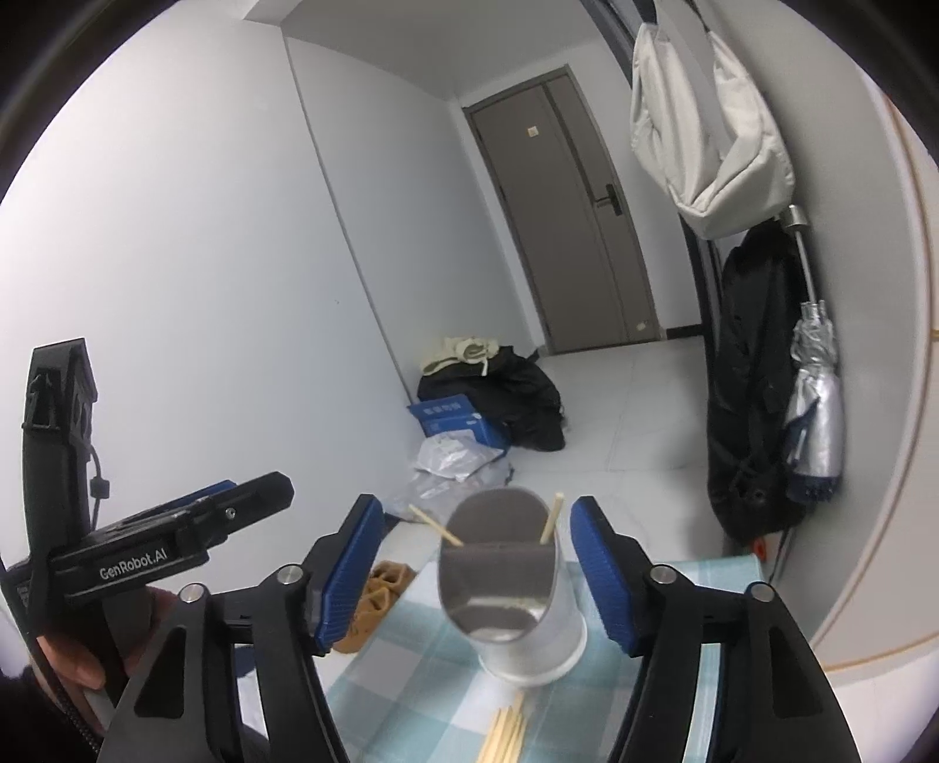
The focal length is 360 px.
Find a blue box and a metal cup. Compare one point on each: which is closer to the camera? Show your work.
Blue box: pixel (445, 414), depth ≈ 144.1 cm
Metal cup: pixel (506, 594), depth ≈ 28.2 cm
Compare the depths: 28.2 < 144.1
Answer: metal cup
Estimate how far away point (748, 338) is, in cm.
32.4
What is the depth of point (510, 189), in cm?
222.9
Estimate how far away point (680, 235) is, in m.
1.846
